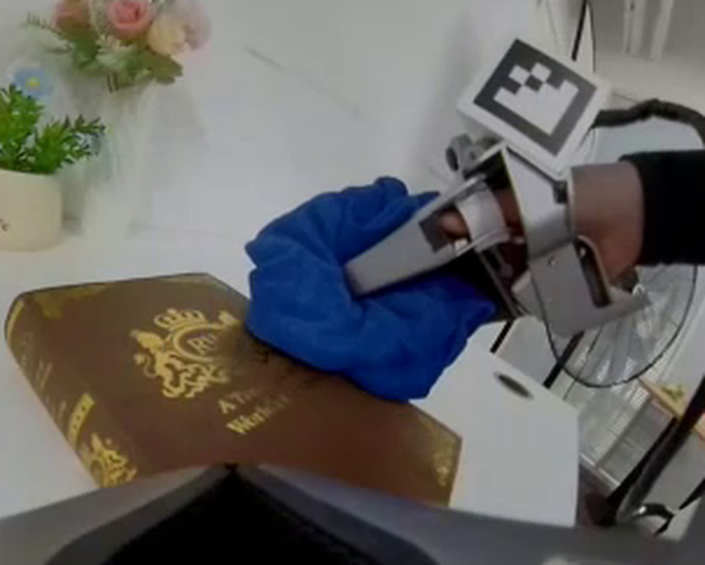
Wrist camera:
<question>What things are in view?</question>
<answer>Book, cloth, flowers, potted plant, gripper, fan</answer>
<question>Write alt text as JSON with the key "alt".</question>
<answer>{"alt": "A hand-held gripper with a square marker holds a blue cloth over a brown book with gold decoration."}</answer>
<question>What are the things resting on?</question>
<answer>They are on a white tabletop.</answer>
<question>what depth is the cloth at x=372, y=307 at
Reply in plain English.</question>
<answer>I'd estimate 21.9 centimetres.</answer>
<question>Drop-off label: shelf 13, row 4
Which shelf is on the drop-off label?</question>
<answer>The drop-off label says shelf 13.</answer>
